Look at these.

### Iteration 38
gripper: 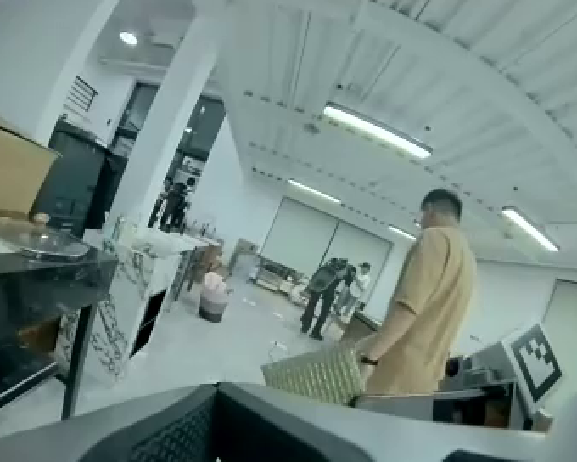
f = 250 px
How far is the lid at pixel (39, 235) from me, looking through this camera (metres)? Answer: 0.50 meters
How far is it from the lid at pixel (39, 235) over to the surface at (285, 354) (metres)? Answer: 2.90 meters
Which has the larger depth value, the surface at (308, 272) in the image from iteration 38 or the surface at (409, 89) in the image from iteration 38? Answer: the surface at (308, 272) in the image from iteration 38

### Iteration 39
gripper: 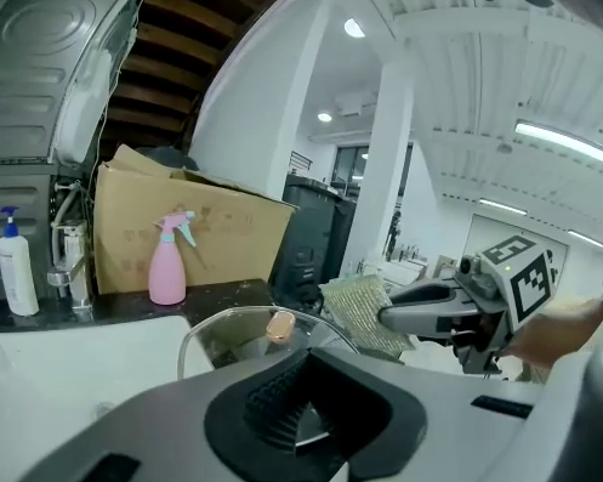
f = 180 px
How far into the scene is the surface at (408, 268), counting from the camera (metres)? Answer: 2.13 meters

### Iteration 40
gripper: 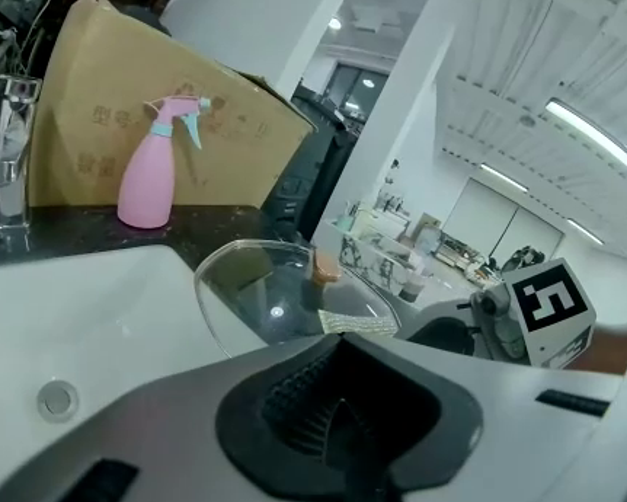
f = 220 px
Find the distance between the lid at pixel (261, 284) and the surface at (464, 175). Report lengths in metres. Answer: 5.79 meters
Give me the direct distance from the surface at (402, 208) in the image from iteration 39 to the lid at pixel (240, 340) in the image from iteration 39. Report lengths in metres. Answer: 4.97 meters
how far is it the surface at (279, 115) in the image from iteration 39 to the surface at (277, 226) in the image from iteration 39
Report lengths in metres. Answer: 0.58 meters
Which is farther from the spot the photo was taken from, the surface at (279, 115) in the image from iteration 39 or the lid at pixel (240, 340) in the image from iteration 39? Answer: the surface at (279, 115) in the image from iteration 39
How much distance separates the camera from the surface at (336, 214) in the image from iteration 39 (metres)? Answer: 1.53 meters
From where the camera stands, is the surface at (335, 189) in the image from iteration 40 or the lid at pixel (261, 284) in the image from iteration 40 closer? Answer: the lid at pixel (261, 284) in the image from iteration 40
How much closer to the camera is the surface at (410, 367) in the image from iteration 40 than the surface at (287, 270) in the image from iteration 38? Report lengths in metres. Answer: 5.13 meters
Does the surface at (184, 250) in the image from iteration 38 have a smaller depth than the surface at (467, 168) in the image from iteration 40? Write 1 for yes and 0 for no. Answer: 1
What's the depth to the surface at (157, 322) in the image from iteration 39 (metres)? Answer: 0.30 meters
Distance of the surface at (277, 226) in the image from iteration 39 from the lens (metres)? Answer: 0.60 meters
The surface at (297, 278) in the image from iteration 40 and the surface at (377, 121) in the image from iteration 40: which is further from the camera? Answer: the surface at (377, 121) in the image from iteration 40
